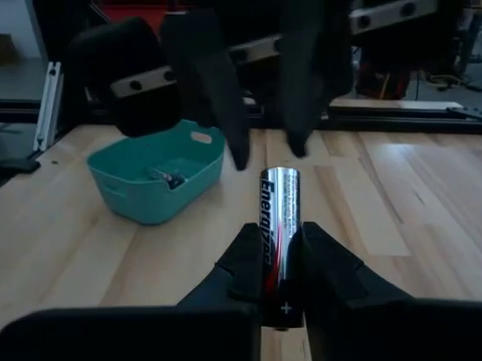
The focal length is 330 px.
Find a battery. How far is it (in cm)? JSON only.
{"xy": [279, 219], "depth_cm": 10.1}
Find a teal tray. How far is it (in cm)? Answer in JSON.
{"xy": [182, 150], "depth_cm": 44.9}
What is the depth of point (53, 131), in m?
0.51
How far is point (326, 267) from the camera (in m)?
0.07
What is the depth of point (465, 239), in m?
0.33
